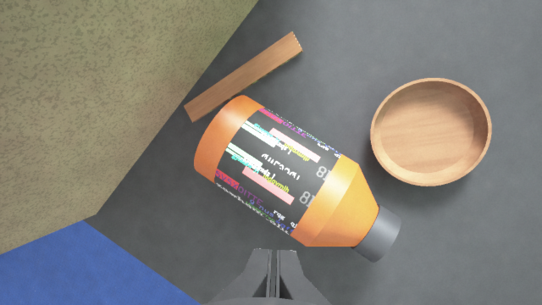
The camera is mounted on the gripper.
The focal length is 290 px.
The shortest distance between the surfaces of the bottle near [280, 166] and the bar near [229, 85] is 0.6 inches.
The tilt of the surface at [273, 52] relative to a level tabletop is 0 deg.
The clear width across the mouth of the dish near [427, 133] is 2.3 inches.
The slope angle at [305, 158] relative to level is 46 deg.
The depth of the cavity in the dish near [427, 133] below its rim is 0.3 inches.
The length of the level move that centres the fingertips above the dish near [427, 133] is 3.1 inches.
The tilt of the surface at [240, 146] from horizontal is 18 deg.
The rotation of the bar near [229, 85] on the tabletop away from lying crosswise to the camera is 30 deg.
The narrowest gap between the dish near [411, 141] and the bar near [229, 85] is 2.3 inches.
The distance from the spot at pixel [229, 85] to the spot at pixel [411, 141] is 4.9 inches.
